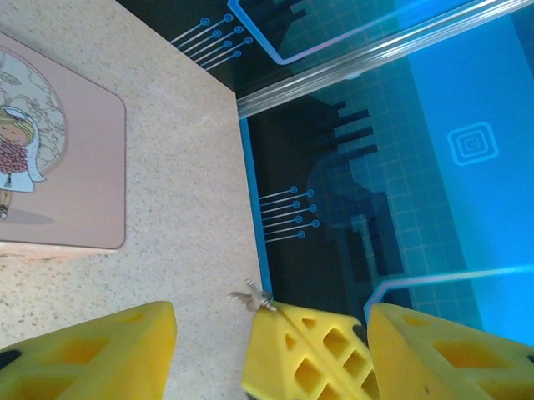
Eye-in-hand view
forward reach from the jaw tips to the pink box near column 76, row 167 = 20.7 centimeters
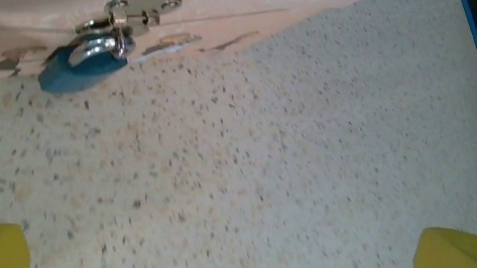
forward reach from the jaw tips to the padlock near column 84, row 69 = 5.2 centimeters
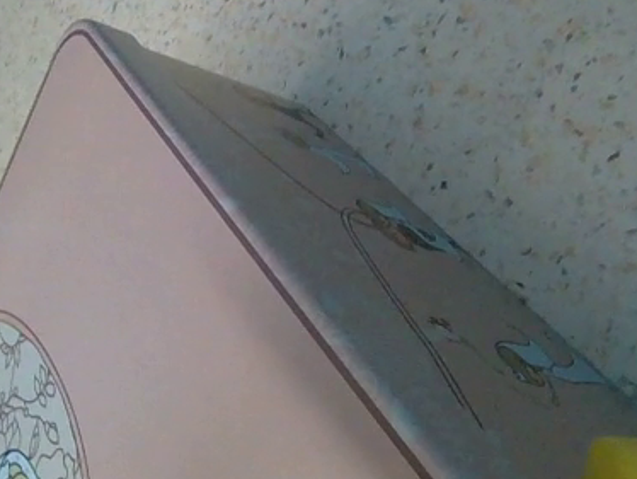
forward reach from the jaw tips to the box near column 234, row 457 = 1.6 centimeters
